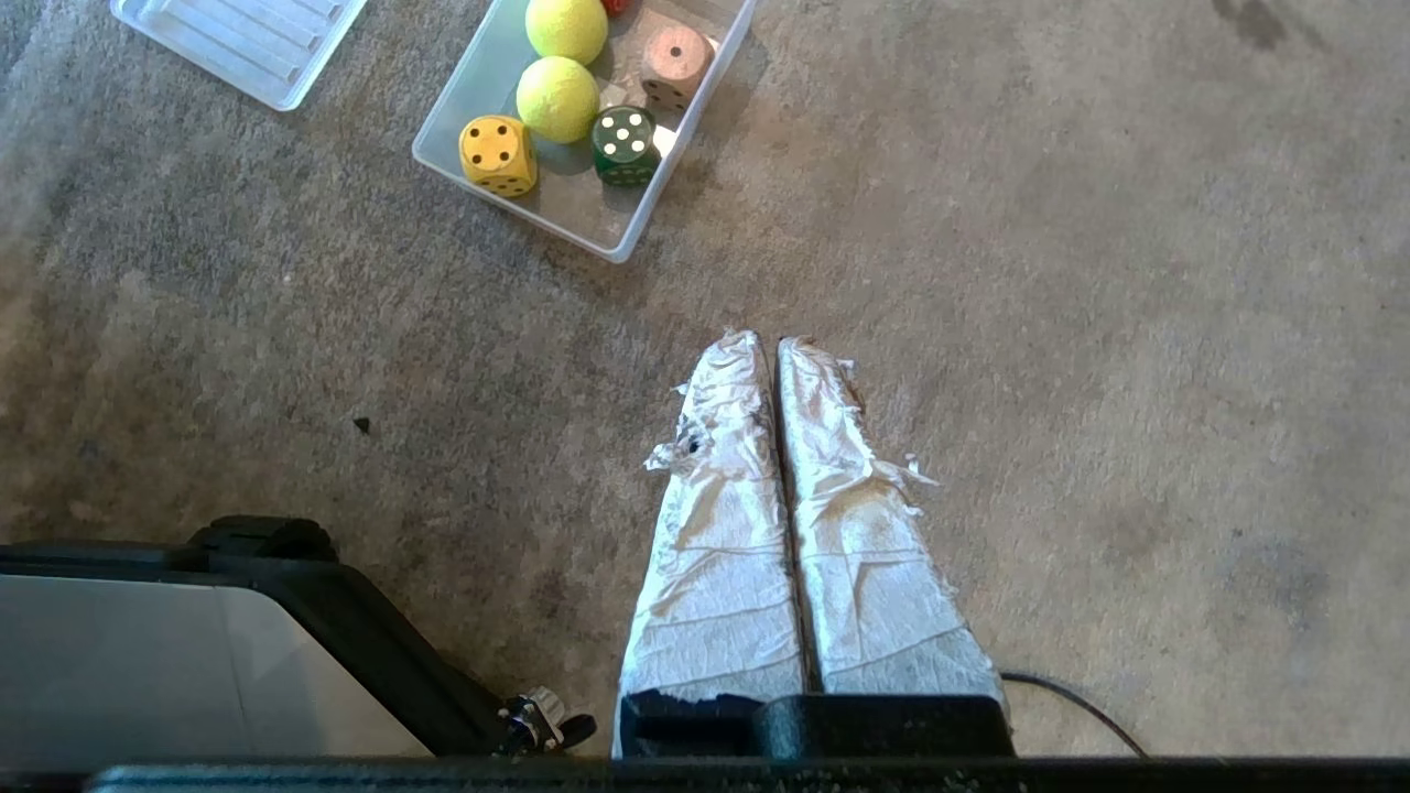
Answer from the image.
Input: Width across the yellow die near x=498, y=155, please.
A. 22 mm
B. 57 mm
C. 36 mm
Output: B.
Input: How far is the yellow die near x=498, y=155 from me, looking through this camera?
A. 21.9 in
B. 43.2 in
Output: A.
